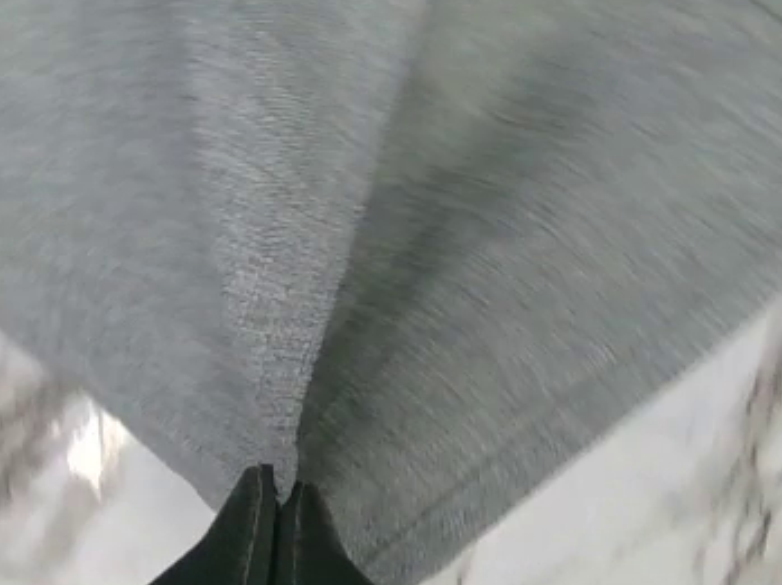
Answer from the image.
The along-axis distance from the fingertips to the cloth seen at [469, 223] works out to 4.8 inches.
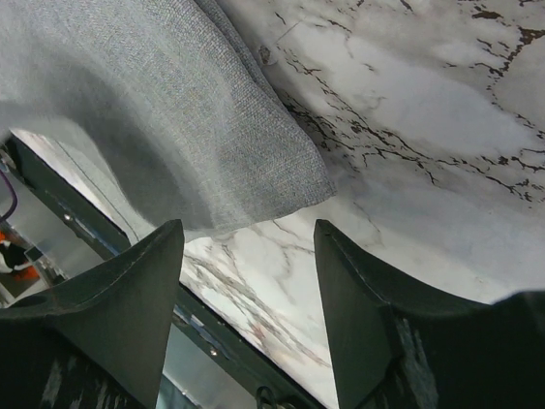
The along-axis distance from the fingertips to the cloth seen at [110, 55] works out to 3.5 inches.
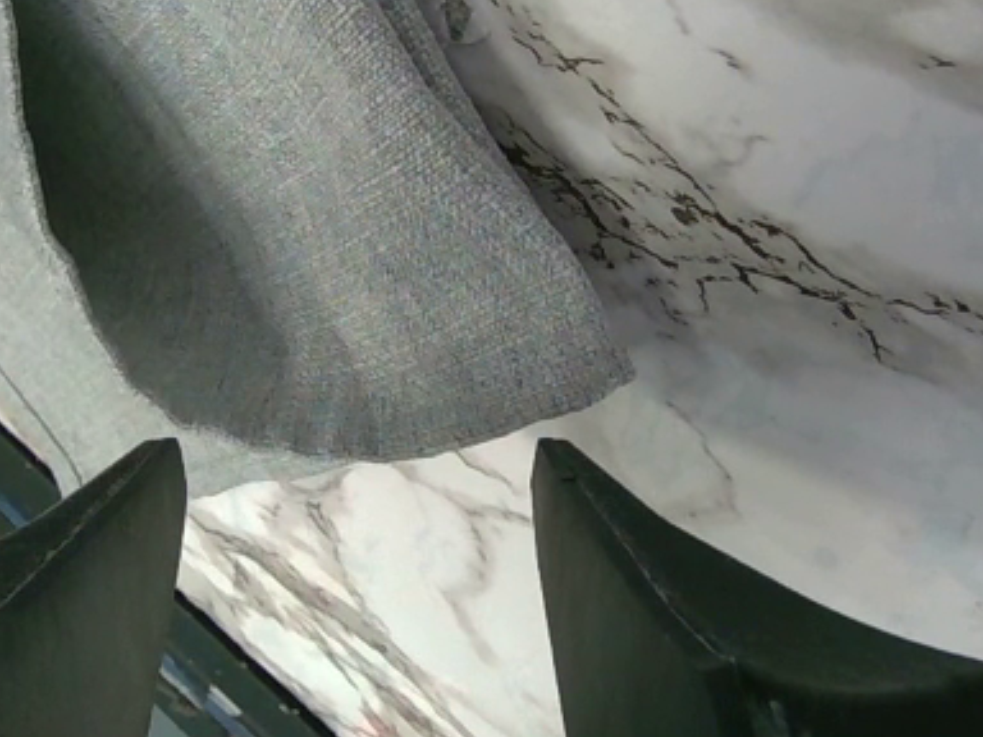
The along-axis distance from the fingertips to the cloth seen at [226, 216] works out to 2.2 inches.
